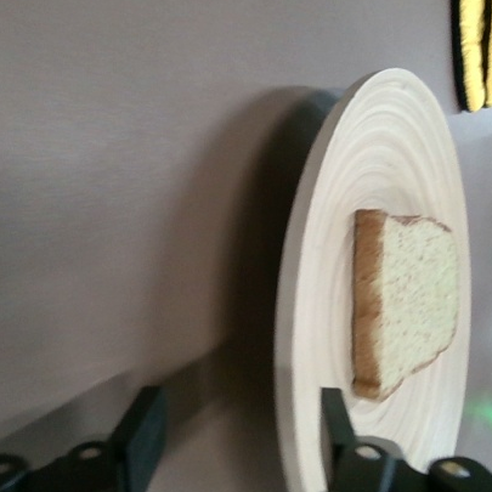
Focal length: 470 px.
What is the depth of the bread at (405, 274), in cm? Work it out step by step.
True span ≈ 10.9 cm
Edges: (404, 378), (407, 216)
Span in pixels = √((407 − 404)² + (378 − 216)²) = 162 px
Depth = focal length × true span ÷ span in pixels = 470 × 10.9 ÷ 162 = 31.6 cm
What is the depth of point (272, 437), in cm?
24.9
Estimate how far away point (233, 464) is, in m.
0.22
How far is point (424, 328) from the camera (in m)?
0.34
